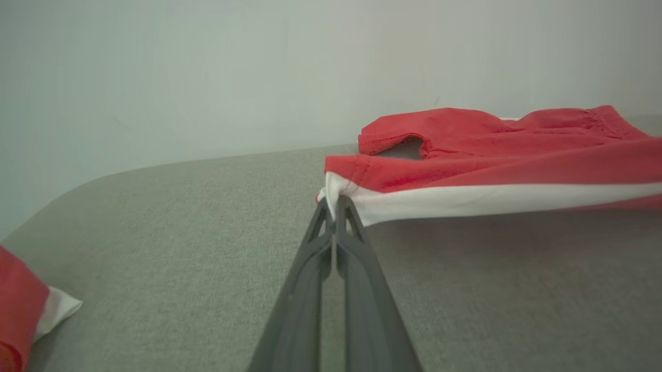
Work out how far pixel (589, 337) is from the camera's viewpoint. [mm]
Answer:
121 millimetres
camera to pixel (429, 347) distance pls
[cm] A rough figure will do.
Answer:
12 centimetres
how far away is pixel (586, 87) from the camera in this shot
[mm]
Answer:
489 millimetres
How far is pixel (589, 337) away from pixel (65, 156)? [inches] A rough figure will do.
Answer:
30 inches
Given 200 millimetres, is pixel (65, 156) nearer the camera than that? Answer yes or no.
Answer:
no
